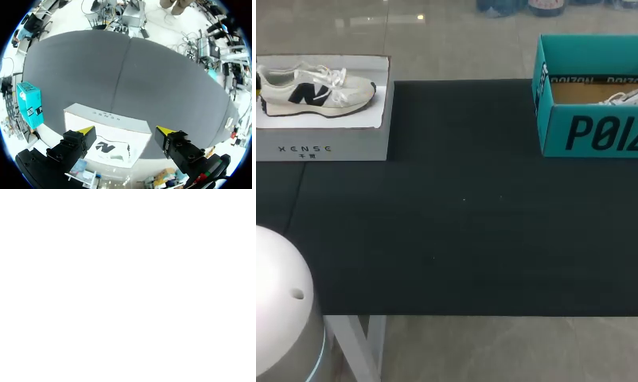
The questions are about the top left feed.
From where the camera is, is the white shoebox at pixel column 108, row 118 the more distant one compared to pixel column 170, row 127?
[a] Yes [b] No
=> [b] No
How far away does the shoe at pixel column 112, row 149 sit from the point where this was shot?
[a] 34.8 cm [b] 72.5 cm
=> [a] 34.8 cm
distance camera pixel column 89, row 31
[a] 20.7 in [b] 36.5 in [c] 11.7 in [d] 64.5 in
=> [c] 11.7 in
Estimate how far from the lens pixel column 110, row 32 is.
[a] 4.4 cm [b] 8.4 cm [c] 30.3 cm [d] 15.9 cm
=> [c] 30.3 cm
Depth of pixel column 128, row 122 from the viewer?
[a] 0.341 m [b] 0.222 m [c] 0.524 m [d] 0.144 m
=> [a] 0.341 m
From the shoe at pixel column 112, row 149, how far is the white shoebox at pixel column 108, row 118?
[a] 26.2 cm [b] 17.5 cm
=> [b] 17.5 cm
